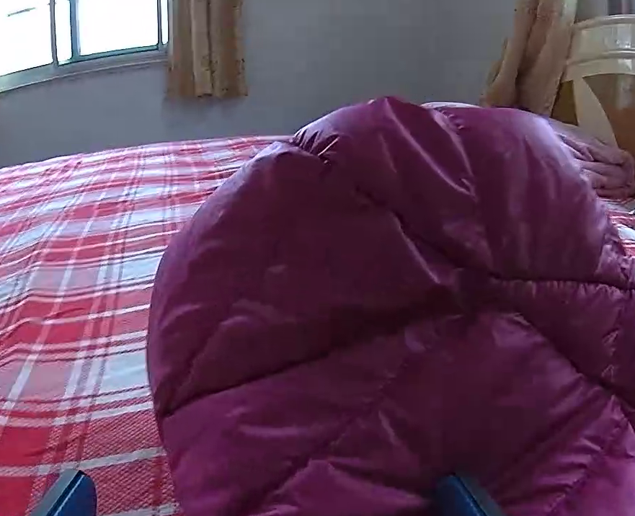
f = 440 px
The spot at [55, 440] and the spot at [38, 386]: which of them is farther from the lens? spot at [38, 386]
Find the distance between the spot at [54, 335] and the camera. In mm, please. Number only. 292
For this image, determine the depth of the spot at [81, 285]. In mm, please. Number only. 371
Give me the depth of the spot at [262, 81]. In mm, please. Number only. 1815
